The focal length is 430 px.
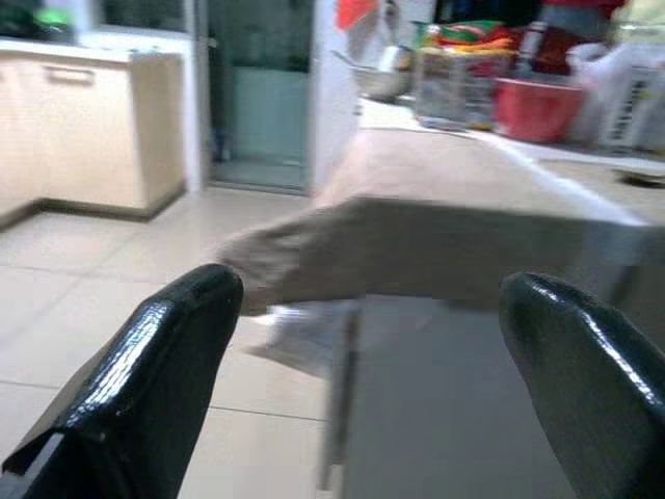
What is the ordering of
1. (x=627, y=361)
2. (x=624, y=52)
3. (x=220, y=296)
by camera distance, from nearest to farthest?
1. (x=627, y=361)
2. (x=220, y=296)
3. (x=624, y=52)

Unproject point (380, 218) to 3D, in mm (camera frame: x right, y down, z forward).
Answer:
(33, -22, 318)

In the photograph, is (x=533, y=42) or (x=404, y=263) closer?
(x=404, y=263)

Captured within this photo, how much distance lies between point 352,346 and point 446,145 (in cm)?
30.0

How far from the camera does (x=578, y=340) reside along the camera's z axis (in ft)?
0.238

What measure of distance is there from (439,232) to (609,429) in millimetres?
266

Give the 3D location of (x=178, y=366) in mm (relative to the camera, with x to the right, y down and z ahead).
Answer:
(-26, 20, 69)

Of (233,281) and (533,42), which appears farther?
(533,42)

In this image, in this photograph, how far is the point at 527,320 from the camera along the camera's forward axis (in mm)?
90

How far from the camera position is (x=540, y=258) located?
331 mm

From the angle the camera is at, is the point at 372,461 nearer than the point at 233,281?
No

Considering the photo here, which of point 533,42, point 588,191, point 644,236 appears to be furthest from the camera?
point 533,42

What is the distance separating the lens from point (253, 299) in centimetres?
32.2

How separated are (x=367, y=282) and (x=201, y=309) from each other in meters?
0.266

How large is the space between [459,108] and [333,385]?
0.504 m

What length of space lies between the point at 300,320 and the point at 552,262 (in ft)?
0.678

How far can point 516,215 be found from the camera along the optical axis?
319mm

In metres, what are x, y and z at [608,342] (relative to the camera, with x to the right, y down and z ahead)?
(0.044, 0.015, 0.067)

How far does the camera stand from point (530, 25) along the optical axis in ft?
2.289

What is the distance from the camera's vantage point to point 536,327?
8.6cm

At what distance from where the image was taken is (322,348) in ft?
1.233

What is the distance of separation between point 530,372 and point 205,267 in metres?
0.075

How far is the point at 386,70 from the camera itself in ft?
2.968
